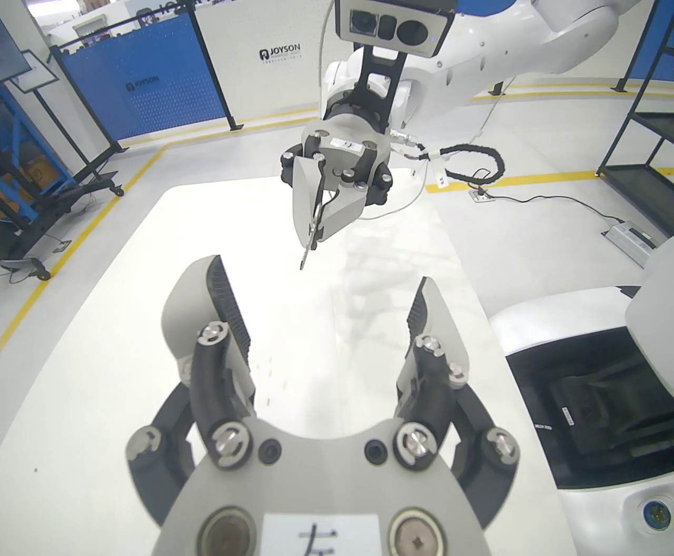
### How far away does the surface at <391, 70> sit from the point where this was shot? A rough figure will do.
20 cm

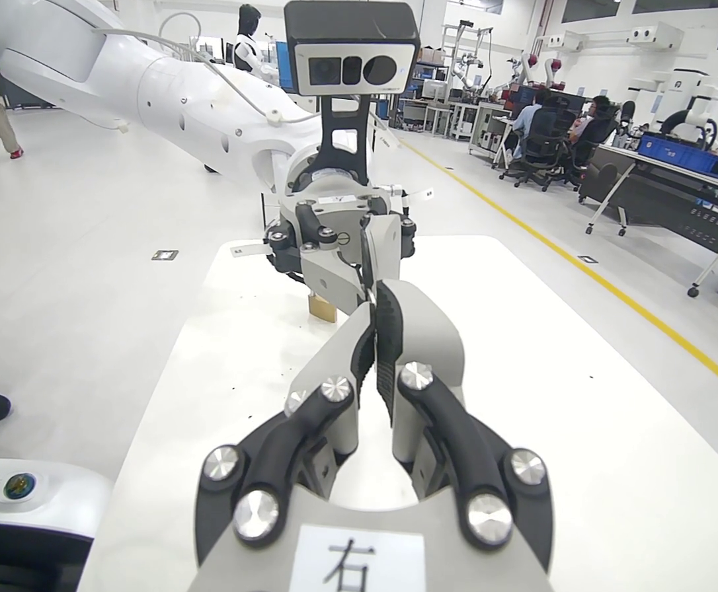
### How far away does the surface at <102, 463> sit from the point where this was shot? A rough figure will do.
84 cm

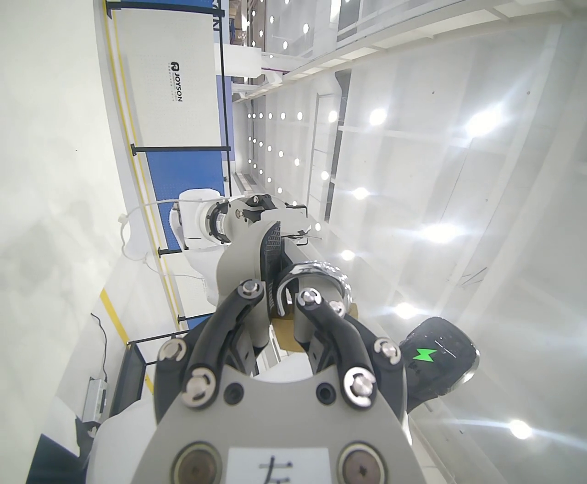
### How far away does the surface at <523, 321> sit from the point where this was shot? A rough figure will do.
345 cm

